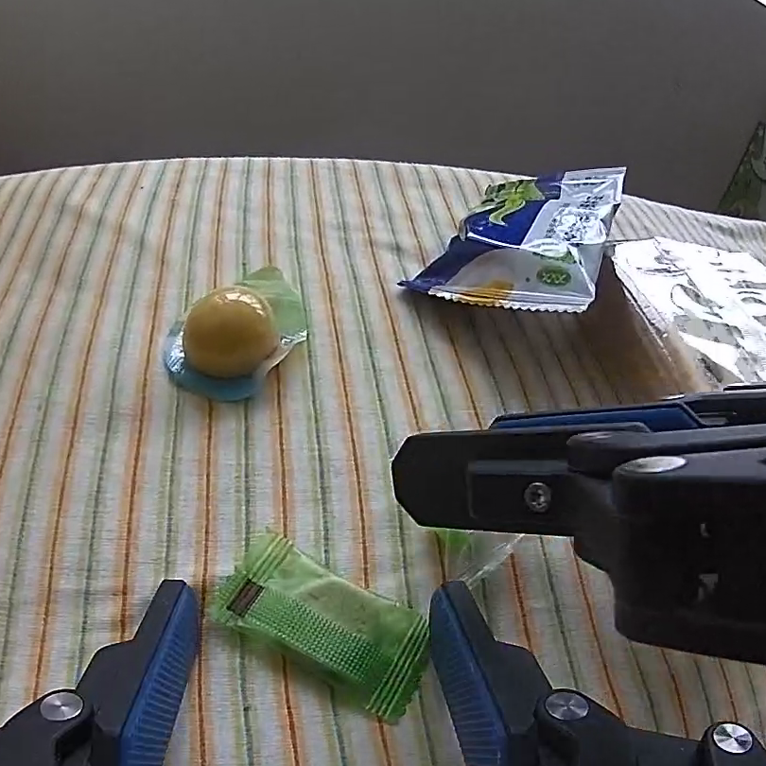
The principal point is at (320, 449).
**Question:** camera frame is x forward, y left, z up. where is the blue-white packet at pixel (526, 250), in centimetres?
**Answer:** (16.7, -6.6, 6.1)

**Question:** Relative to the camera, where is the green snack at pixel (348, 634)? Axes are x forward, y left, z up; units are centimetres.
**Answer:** (12.0, -0.7, -4.0)

